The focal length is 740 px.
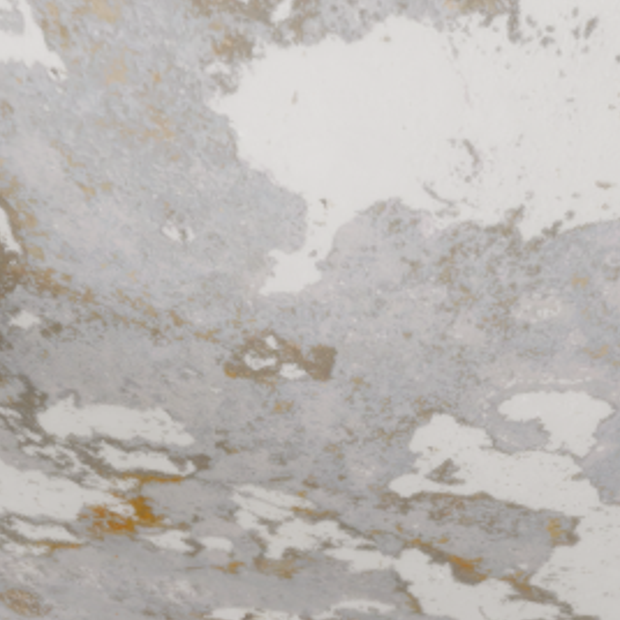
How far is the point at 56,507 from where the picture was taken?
2202 millimetres

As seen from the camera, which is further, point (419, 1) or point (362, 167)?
point (362, 167)

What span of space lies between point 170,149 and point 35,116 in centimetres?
24

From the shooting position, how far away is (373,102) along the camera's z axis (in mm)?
1284

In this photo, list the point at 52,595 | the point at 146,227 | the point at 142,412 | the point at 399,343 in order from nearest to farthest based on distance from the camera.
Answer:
1. the point at 146,227
2. the point at 399,343
3. the point at 142,412
4. the point at 52,595

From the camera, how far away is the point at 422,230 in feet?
4.76

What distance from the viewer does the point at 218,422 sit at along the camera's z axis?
1.88 m

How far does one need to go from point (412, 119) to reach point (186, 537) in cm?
154

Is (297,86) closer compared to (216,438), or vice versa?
(297,86)

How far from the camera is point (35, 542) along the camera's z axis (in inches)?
92.8

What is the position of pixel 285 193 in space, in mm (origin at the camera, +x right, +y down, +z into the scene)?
(-51, -212, 1408)

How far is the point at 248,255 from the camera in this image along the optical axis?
4.95ft

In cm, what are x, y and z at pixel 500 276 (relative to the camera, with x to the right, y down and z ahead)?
(37, -6, 152)

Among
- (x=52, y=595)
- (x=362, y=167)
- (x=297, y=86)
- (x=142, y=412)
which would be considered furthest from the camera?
(x=52, y=595)

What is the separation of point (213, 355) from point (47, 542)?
1.13 meters

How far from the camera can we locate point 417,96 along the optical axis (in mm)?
1272

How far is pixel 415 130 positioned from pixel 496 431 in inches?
33.4

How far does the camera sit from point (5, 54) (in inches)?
49.2

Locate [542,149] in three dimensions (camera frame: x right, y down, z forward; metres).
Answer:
(0.39, -0.27, 1.33)

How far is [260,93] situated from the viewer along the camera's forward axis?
4.20 ft

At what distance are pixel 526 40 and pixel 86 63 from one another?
2.32 feet

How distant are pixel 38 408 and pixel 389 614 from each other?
56.8 inches
